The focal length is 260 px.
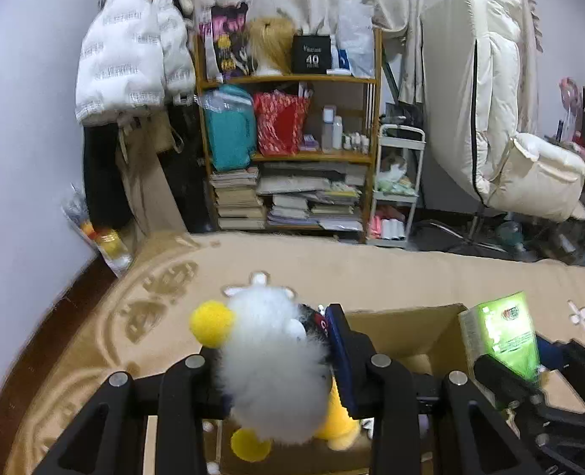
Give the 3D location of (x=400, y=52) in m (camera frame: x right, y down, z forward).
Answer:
(0.500, -0.858, 0.912)

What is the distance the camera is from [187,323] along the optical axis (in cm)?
34.6

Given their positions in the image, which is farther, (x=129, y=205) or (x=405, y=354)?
(x=129, y=205)

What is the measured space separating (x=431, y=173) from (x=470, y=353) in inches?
52.02

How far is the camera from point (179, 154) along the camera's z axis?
1.035 m

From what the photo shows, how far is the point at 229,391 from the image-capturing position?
74mm

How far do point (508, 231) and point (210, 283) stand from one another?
1.650 meters

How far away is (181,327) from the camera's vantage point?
1.109ft

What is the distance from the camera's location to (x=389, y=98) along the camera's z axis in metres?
1.064

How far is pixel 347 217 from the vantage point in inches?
45.90

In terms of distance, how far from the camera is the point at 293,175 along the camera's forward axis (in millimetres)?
1109

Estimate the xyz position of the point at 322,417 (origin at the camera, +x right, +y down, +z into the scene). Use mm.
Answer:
(11, 66, 80)

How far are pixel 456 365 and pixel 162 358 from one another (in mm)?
365

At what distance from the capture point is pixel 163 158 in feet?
3.183

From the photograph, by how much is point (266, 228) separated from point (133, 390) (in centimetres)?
110.3

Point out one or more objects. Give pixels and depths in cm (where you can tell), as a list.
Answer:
- crowded bookshelf (291, 146): 98.6 cm
- tissue pack (499, 333): 11.3 cm
- fluffy white plush toy (265, 349): 8.5 cm
- white cart (397, 188): 99.9 cm
- open cardboard box (401, 320): 24.0 cm
- cream chair (503, 116)

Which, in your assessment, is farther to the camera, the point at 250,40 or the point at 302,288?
the point at 250,40
